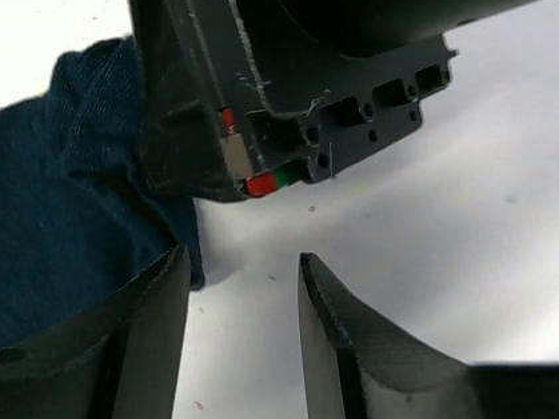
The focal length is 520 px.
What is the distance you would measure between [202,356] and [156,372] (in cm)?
9.8

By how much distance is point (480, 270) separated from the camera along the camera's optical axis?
0.214 metres

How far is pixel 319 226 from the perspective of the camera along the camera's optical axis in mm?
206

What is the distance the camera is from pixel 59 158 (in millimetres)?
179

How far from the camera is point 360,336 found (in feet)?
0.286

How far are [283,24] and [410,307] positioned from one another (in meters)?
0.143

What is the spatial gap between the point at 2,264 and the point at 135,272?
4.8cm

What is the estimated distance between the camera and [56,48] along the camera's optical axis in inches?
7.73

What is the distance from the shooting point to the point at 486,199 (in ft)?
0.704

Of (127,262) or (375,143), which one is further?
(127,262)

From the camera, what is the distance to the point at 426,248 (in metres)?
0.211

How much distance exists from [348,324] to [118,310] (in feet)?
0.140

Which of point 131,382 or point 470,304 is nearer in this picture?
point 131,382

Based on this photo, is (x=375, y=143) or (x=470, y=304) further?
(x=470, y=304)

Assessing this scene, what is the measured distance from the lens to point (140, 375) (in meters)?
0.093

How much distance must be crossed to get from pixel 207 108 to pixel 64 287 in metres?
0.111

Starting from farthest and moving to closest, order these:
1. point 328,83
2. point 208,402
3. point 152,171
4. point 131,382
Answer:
point 208,402 → point 152,171 → point 328,83 → point 131,382

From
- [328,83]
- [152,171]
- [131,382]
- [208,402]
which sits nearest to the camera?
[131,382]

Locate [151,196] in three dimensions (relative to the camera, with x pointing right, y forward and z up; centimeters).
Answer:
(-4.4, 17.7, 0.4)

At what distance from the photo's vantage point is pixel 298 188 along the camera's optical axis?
0.206m

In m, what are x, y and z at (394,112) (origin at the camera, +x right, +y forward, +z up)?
(0.029, 0.132, 0.024)

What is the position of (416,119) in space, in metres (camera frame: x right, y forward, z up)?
(0.036, 0.139, 0.024)

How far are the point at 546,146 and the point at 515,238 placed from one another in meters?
0.041
